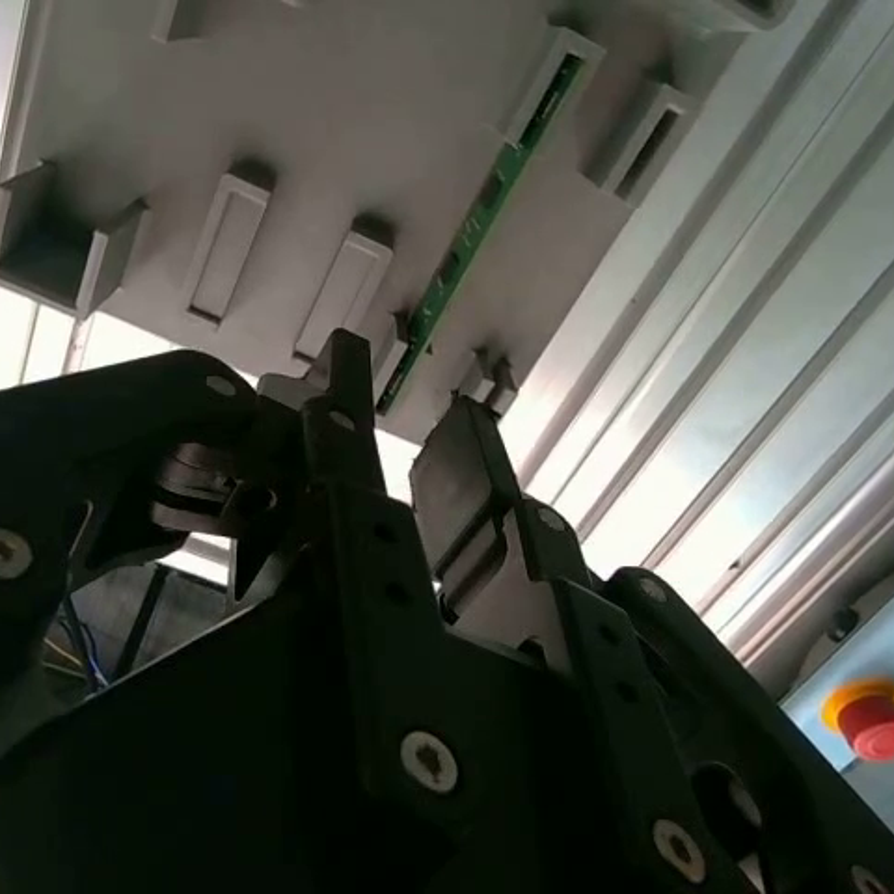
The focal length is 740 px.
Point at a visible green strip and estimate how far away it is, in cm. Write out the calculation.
Pixel: (501, 177)
Opposite edges: (380, 398), (570, 56)
Apparent size = sqrt((570 - 380)**2 + (398 - 56)**2) = 391 px
Physical size ~ 12.9 cm
Distance from the camera = focal length * physical size / apparent size = 740 * 12.9 / 391 = 24.4 cm
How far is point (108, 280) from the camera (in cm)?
26.0
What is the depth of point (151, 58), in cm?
24.3
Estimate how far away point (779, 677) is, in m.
0.382
